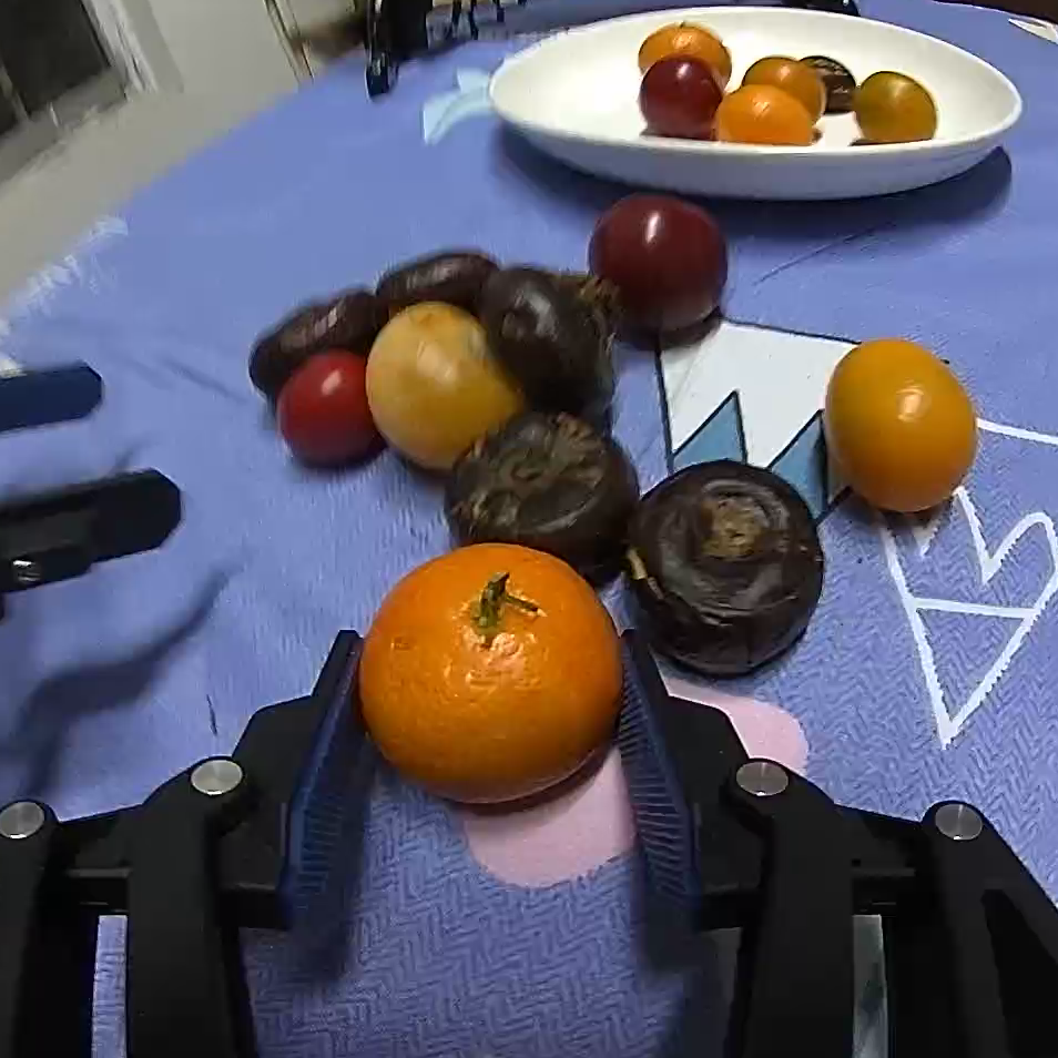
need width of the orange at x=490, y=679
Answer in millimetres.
I'd put it at 43 mm.
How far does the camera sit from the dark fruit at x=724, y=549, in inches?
About 4.7 in from the camera.
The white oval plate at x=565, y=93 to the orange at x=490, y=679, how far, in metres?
Somewhere around 0.322 m.
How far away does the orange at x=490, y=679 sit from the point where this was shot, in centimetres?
I'd say 9.9 cm.
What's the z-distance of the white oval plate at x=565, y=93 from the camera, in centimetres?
Roughly 31.9 cm.
